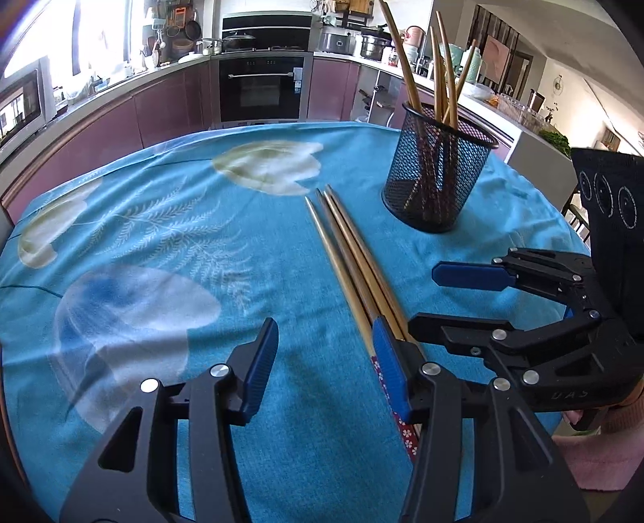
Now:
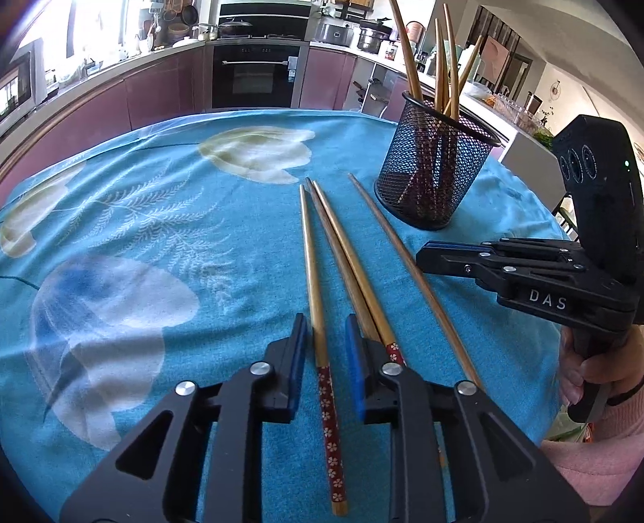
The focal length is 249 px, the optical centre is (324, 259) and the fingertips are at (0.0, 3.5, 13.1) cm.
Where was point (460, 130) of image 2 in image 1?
[459, 137]
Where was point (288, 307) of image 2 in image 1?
[303, 308]
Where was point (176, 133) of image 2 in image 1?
[190, 149]
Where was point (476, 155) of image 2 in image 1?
[475, 158]
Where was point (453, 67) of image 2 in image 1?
[449, 75]
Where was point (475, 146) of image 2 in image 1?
[474, 150]
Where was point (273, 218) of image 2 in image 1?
[287, 227]
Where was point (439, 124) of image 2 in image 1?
[438, 132]
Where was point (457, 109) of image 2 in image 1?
[456, 116]
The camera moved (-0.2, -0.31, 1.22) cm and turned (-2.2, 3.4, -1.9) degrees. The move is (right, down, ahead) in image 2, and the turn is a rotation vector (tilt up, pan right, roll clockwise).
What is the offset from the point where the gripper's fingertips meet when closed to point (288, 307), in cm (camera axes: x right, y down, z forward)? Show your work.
In image 1: (303, 308)
Lens distortion: too large to triangulate
Depth ≈ 13.6 cm
Right of the camera = (x - centre x) * depth / focal length = (288 - 324) * 13.6 / 249 = -2.0 cm
Down from the camera = (y - centre y) * depth / focal length = (307 - 259) * 13.6 / 249 = 2.6 cm
From the fingertips = (right, down, depth) - fingertips = (-2.0, 2.6, 13.6) - (0.0, 3.5, 13.1) = (-2.0, -0.9, 0.5) cm
Is that point where the fingertips would close? maybe
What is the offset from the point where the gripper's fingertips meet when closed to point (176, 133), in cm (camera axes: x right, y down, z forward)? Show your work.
In image 1: (190, 149)
Lens distortion: too large to triangulate
Depth ≈ 22.5 cm
Right of the camera ≈ -17.3 cm
Down from the camera ≈ -14.8 cm
From the fingertips = (right, down, depth) - fingertips = (-17.3, -14.8, 22.5) - (0.0, 3.5, 13.1) = (-17.3, -18.3, 9.4) cm
Is that point where the fingertips would close? no
